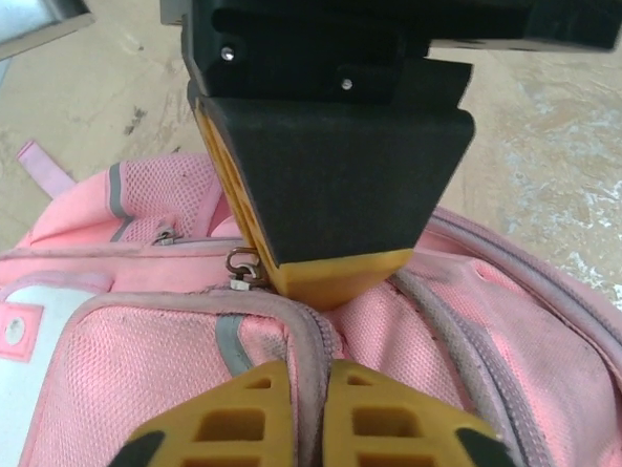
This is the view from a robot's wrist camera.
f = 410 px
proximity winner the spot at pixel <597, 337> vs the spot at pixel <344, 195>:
The spot at pixel <344, 195>
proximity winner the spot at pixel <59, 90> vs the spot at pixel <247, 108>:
The spot at pixel <247, 108>
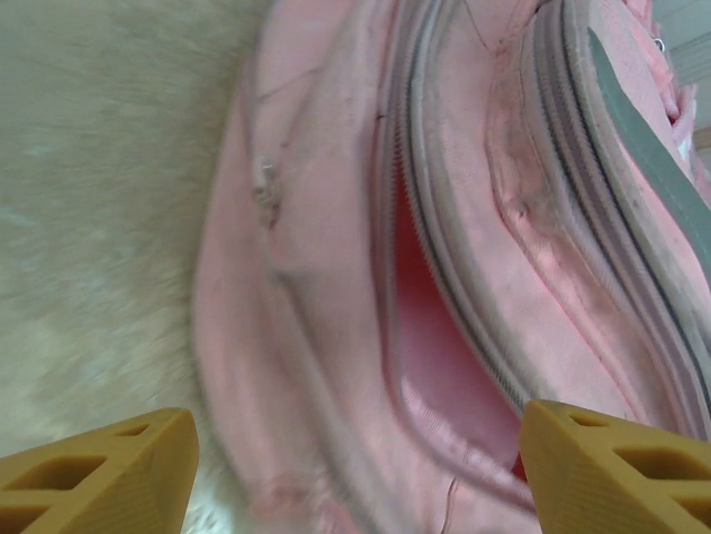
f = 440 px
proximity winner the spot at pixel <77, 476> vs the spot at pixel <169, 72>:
The spot at pixel <77, 476>
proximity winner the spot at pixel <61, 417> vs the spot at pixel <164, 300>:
The spot at pixel <61, 417>
